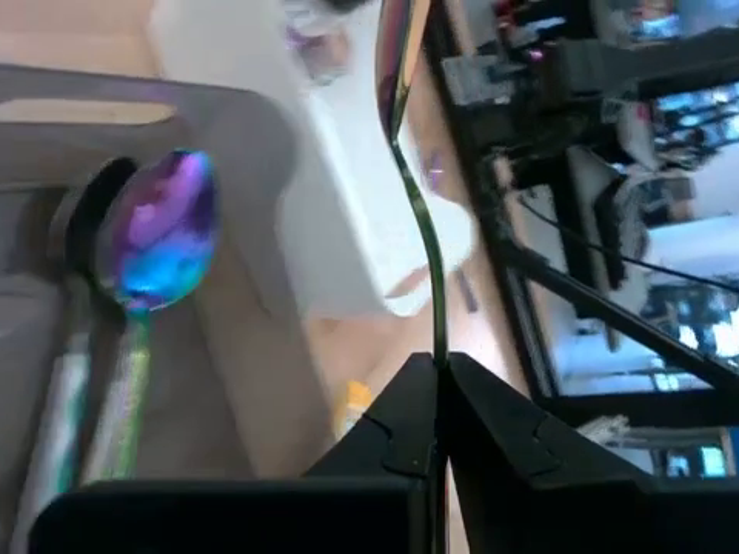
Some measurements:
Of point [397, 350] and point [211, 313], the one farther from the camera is point [397, 350].
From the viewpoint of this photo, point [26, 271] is 18.3 centimetres away.
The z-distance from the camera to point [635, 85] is 47.2 centimetres.
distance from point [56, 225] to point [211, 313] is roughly 7.7 centimetres
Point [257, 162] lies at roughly 20.5 centimetres from the camera.
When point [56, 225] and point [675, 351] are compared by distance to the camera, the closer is point [56, 225].
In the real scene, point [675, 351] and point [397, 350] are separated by 33.5 centimetres, point to point.
